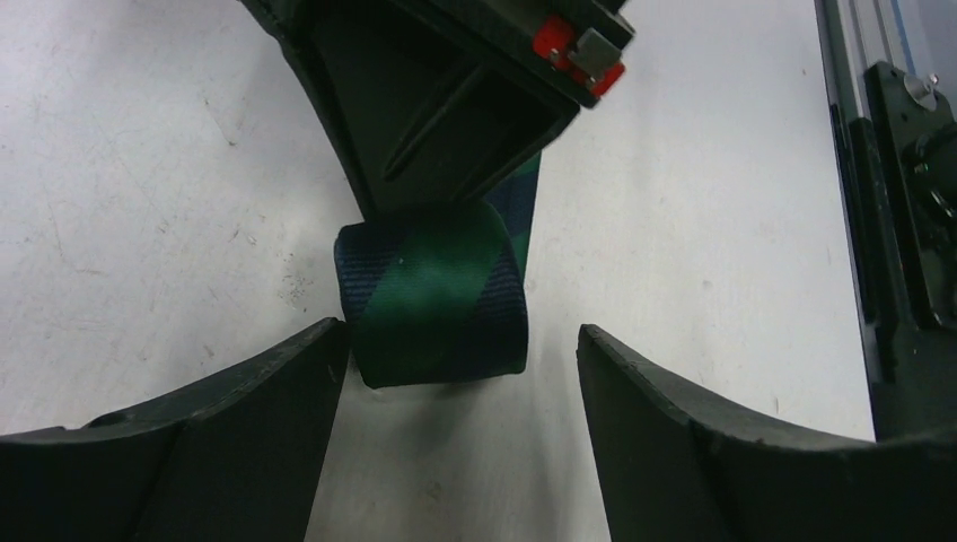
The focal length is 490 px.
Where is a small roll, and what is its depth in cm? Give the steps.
Position in the image: (435, 296)
Edges: (341, 294), (524, 266)
Size in pixels = sqrt((524 - 341)**2 + (294 - 266)**2) = 185 px
Real size ~ 4.5 cm
Depth = focal length * real size / size in pixels = 490 * 4.5 / 185 = 11.9 cm
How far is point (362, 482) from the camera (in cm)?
14.1
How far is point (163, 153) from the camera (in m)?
0.156
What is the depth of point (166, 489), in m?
0.065
